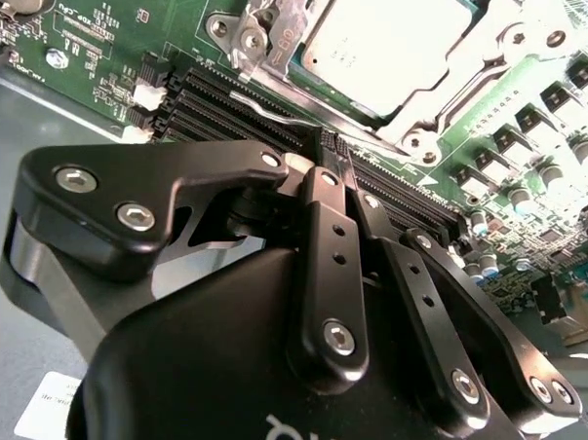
Which is the more distant of the point at x=562, y=346 and the cpu?
=> The point at x=562, y=346
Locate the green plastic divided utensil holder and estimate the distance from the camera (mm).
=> Not in this picture
Give me the range from the camera to the point at x=65, y=46. I need it in mm.
=> Roughly 150 mm
How far is the point at x=568, y=257 away from the point at x=359, y=85 in mm?
=> Roughly 142 mm
